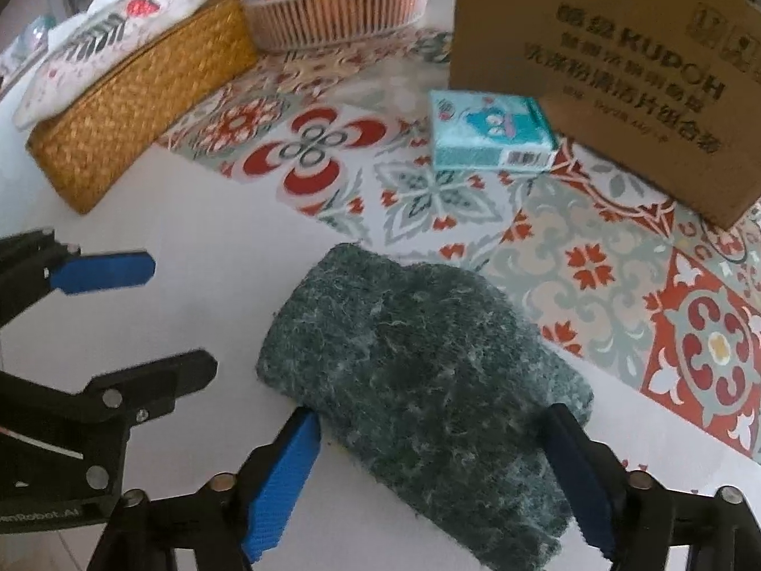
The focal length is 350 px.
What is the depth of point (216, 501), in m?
0.062
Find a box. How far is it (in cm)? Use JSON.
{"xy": [476, 130], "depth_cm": 17.0}
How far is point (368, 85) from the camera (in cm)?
24.0
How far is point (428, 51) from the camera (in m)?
0.273
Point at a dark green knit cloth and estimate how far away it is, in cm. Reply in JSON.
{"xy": [419, 364], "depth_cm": 11.1}
